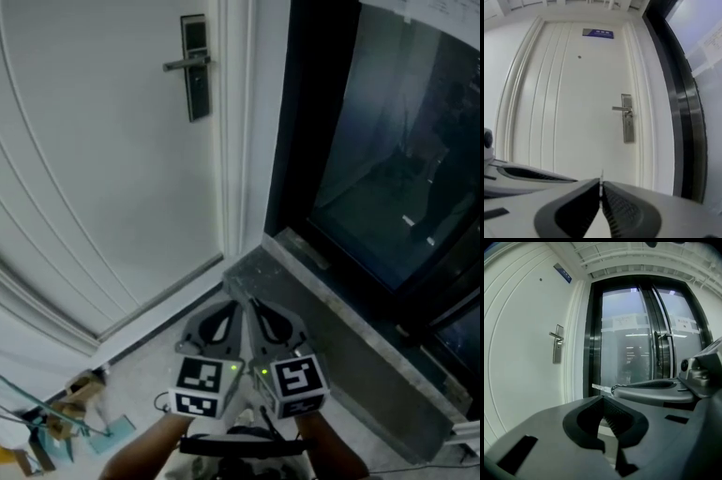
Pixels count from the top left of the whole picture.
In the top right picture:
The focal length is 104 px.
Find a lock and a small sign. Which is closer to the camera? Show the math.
Lock: at (627, 119), depth ≈ 65.5 cm
Small sign: at (597, 34), depth ≈ 75.0 cm
Depths: 65.5 < 75.0
Answer: lock
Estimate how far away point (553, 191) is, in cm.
7.0
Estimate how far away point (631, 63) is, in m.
0.714
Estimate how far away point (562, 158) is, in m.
0.569
